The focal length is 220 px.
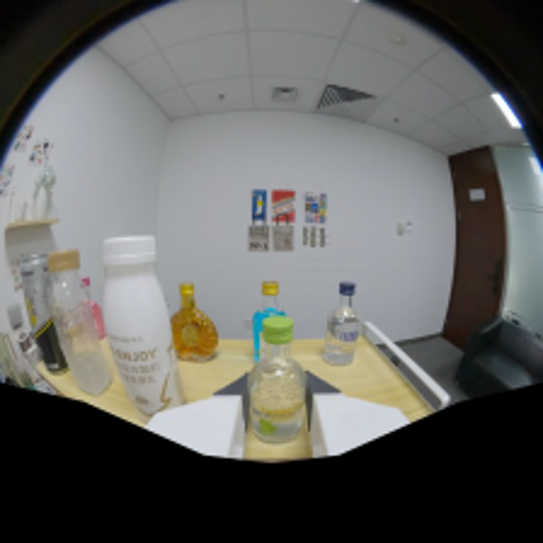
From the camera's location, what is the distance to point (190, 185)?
178.8 centimetres

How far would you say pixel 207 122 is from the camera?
168.6 centimetres

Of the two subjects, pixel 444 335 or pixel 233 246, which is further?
pixel 444 335

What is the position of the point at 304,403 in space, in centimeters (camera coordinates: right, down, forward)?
(2.2, 9.0, 12.4)

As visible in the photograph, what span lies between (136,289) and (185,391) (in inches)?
5.03

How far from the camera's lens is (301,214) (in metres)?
1.876

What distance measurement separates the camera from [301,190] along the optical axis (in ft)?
6.040

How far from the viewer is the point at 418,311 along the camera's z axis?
210.1 centimetres

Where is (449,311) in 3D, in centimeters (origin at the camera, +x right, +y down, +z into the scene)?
(244.3, 52.9, 208.0)

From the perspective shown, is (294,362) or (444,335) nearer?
(294,362)

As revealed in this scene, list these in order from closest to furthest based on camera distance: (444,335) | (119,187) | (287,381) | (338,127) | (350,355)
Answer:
(287,381) → (350,355) → (119,187) → (338,127) → (444,335)

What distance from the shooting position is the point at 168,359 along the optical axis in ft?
0.417

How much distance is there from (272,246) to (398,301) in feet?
5.035

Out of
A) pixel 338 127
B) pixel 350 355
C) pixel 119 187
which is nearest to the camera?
pixel 350 355

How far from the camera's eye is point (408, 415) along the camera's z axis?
129 millimetres

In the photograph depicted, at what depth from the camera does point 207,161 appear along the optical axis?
175.9 cm

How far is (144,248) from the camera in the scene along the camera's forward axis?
0.375 feet

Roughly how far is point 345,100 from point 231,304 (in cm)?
227.4

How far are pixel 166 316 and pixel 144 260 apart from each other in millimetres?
41

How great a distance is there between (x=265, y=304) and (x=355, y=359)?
14.3 cm

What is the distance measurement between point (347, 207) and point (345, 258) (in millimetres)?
496

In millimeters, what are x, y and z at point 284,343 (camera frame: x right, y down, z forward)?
(8, 41, 121)

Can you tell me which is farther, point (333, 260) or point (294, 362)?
point (333, 260)
